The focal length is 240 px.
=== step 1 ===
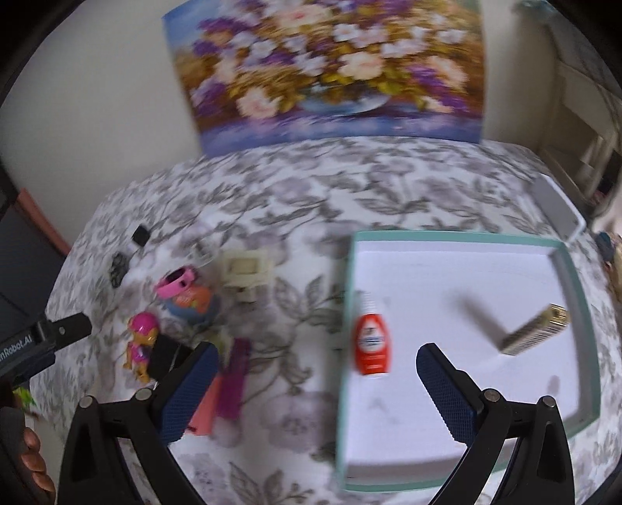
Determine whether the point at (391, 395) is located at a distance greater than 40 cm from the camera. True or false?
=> false
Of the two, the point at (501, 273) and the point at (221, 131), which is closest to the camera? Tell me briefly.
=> the point at (501, 273)
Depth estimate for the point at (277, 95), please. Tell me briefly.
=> 34.5 cm, roughly.
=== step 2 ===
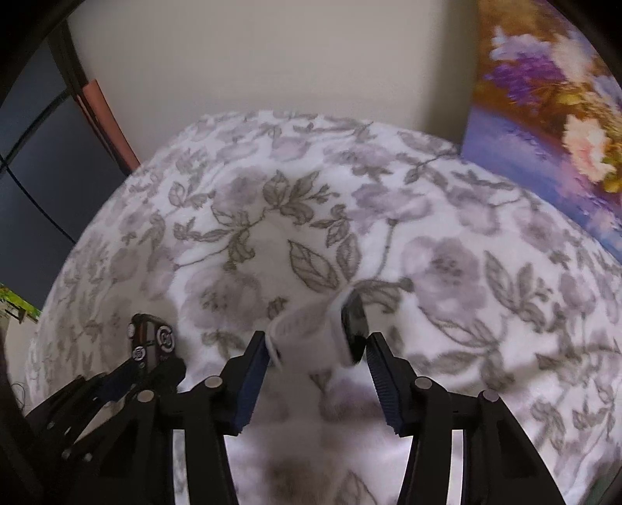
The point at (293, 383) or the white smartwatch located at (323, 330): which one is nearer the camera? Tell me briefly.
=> The white smartwatch located at (323, 330), I think.
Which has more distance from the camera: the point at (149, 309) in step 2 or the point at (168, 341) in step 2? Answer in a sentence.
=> The more distant is the point at (149, 309) in step 2.
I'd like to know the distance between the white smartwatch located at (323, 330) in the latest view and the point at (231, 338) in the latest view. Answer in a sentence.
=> They're about 7.7 cm apart.
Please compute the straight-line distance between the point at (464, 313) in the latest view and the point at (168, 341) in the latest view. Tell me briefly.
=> Close to 20.8 cm.
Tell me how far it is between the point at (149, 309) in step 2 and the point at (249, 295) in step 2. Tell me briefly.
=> Best guess: 10.2 cm.
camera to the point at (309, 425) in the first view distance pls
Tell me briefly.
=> About 17.3 cm.
